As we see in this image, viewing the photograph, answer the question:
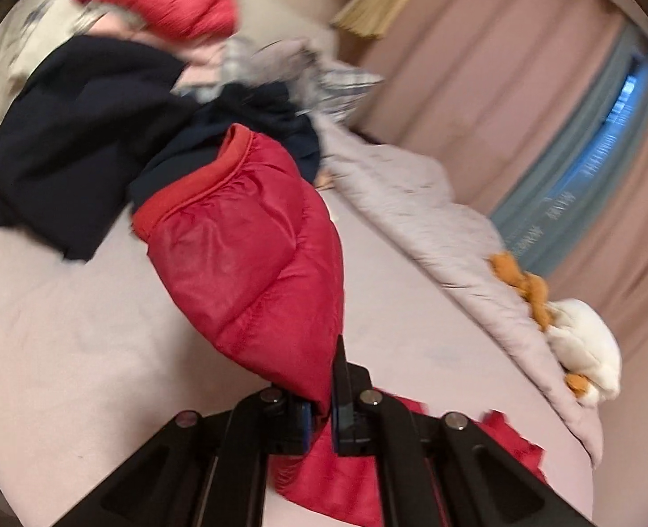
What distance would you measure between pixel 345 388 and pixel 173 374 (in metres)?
0.225

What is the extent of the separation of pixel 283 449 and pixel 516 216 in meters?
1.394

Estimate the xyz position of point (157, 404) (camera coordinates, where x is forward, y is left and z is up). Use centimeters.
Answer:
(19.5, 15.5, -12.9)

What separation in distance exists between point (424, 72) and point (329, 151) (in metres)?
0.885

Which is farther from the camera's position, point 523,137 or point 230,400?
point 523,137

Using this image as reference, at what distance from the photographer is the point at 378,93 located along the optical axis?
119.1cm

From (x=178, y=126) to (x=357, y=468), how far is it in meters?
0.493

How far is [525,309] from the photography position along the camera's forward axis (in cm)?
70.3

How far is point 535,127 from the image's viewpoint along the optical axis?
0.867 meters

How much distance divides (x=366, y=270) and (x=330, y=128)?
0.450 metres

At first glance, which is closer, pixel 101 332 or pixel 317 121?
pixel 101 332

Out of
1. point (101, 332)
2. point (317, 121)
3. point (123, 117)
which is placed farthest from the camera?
point (317, 121)

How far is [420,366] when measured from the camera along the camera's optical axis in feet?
1.330

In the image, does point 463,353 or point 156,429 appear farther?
point 463,353

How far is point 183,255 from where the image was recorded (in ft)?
0.198

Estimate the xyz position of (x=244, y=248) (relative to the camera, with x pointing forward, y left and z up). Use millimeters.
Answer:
(68, 20, 4)

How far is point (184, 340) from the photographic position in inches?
10.20

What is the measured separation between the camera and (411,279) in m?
0.596

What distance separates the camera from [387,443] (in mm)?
55

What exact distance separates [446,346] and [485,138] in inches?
42.01

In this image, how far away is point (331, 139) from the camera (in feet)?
2.288

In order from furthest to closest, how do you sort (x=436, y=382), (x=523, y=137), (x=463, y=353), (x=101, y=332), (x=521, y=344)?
(x=523, y=137)
(x=521, y=344)
(x=463, y=353)
(x=436, y=382)
(x=101, y=332)

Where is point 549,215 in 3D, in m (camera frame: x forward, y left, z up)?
(0.969, -1.073, 0.244)
